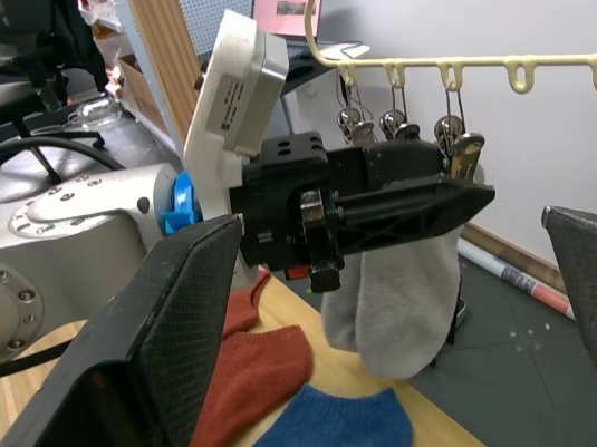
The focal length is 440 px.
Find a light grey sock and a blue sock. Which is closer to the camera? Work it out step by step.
Light grey sock: at (410, 280), depth ≈ 28.8 cm
Blue sock: at (318, 419), depth ≈ 32.8 cm
Comparison: 28.8 < 32.8
Answer: light grey sock
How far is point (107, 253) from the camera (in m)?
0.18
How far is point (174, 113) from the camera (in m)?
0.47
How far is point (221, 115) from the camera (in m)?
0.16
